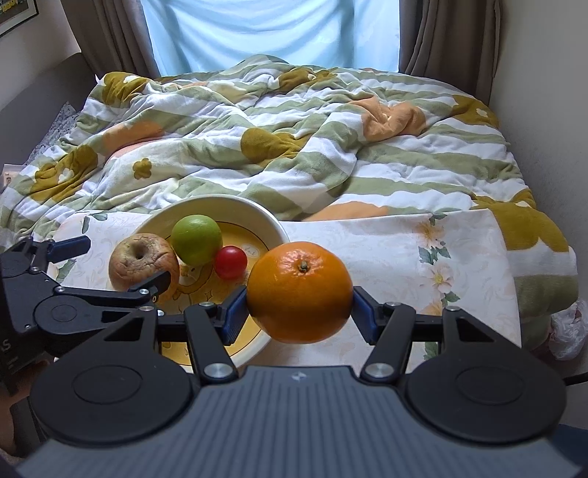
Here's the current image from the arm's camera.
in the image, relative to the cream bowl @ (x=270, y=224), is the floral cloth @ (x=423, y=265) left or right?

right

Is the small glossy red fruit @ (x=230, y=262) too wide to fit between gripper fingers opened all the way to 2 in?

No.

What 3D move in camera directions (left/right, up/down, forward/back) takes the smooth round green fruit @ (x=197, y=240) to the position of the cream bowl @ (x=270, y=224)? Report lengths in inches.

2.6 to the right, 0.6 up, 0.8 forward

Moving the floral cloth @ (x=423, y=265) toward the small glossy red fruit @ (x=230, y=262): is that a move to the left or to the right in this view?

left

